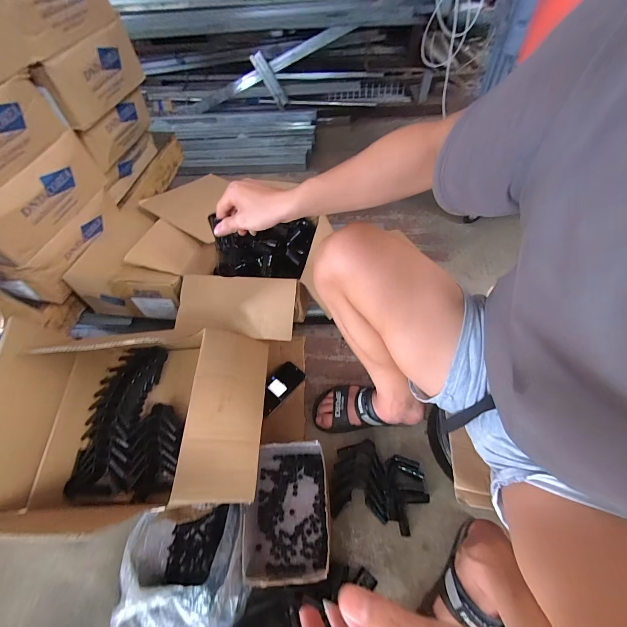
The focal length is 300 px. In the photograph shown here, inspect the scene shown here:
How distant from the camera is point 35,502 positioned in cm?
56.4

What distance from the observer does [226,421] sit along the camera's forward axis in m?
0.553

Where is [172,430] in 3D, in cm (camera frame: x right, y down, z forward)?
(-28.1, 23.3, 59.9)

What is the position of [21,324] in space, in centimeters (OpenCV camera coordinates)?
(-51.5, 1.9, 52.8)

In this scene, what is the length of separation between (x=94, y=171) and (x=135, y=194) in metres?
0.258

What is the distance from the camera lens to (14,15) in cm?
58.8

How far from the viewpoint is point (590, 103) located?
18.4 centimetres

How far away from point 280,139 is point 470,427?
153.8 centimetres

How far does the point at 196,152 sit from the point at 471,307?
1.540m

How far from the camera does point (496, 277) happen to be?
908 millimetres

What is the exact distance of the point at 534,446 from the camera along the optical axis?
1.084 feet

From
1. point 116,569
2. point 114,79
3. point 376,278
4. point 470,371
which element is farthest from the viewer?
point 114,79

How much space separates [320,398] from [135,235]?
2.383ft

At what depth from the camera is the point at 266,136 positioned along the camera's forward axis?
1.541 metres

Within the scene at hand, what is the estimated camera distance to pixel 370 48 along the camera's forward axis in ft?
6.066

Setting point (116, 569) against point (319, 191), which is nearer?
point (319, 191)

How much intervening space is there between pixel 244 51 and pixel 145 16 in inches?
20.62

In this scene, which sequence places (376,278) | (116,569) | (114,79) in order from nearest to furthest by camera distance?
(376,278)
(116,569)
(114,79)

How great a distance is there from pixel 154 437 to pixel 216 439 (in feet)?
0.487

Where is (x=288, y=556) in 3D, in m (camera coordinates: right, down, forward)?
(-0.047, 0.452, 0.559)

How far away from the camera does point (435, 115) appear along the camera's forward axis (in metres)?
1.709

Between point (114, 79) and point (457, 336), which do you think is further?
point (114, 79)

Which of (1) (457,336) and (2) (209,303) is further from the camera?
(2) (209,303)
